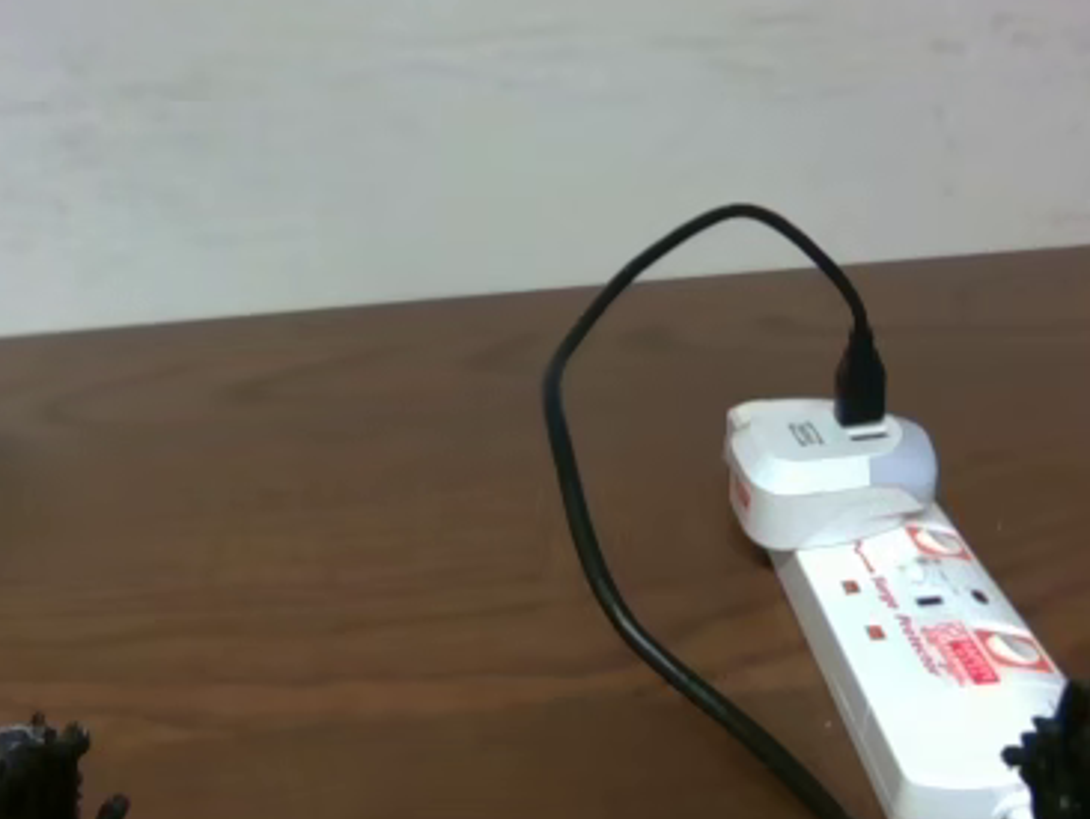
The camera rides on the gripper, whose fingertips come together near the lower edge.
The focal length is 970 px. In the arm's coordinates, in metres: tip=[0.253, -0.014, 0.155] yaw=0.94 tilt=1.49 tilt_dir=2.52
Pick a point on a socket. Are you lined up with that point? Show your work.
Socket: at (924, 665)
Spot straight below the gripper: below the picture
Offset right in the picture ≈ 0.110 m
Offset up in the picture ≈ 0.152 m
Picture right, in the arm's axes = (cos(yaw), sin(yaw)) = (cos(0.94), sin(0.94)) = (0.590, 0.808)
Picture up, in the arm's axes = (-sin(yaw), cos(yaw)) = (-0.808, 0.590)
Move = offset right · picture right + offset up · picture up = 0.110 · (0.590, 0.808) + 0.152 · (-0.808, 0.590) = (-0.058, 0.179) m
Goal = tip + move = (0.253, -0.014) + (-0.058, 0.179) = (0.195, 0.165) m
Distance to move = √((-0.058)² + 0.179²) = 0.188 m
Lined up (within 0.02 m)? 0.188 ≥ 0.02, so no
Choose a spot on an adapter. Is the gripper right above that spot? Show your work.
Adapter: at (820, 469)
Spot straight below the gripper: below the picture
Offset right in the picture ≈ 0.096 m
Offset up in the picture ≈ 0.230 m
Picture right, in the arm's axes = (cos(yaw), sin(yaw)) = (cos(0.94), sin(0.94)) = (0.590, 0.808)
Picture up, in the arm's axes = (-sin(yaw), cos(yaw)) = (-0.808, 0.590)
Move = offset right · picture right + offset up · picture up = 0.096 · (0.590, 0.808) + 0.230 · (-0.808, 0.590) = (-0.129, 0.213) m
Goal = tip + move = (0.253, -0.014) + (-0.129, 0.213) = (0.124, 0.199) m
Distance to move = √((-0.129)² + 0.213²) = 0.249 m
Lined up (within 0.02 m)? 0.249 ≥ 0.02, so no
